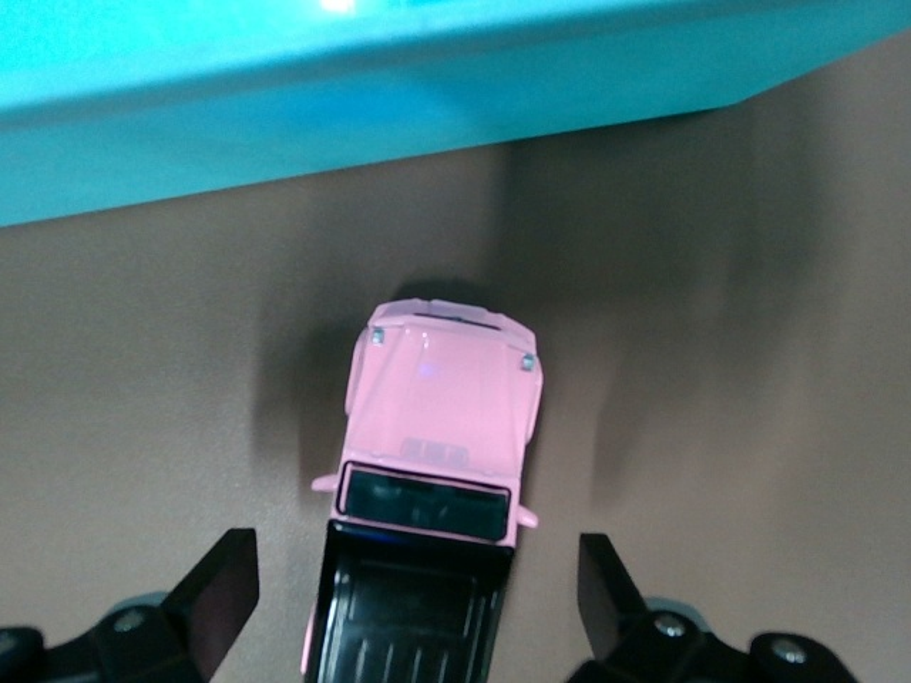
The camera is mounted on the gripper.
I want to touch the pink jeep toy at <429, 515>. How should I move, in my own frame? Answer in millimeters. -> right 3mm, up 21mm, back 28mm
